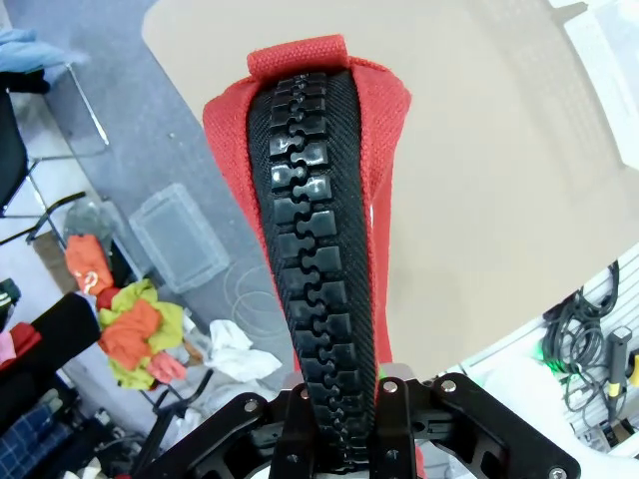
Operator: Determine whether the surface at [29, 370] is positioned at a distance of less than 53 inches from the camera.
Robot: Yes
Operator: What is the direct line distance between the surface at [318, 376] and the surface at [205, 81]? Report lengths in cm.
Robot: 36.9
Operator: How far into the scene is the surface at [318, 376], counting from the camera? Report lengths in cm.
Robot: 8.7
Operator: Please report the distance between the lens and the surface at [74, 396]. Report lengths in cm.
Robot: 183.4
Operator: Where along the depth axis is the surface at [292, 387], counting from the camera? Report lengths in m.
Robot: 0.113
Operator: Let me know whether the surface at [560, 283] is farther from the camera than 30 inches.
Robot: No
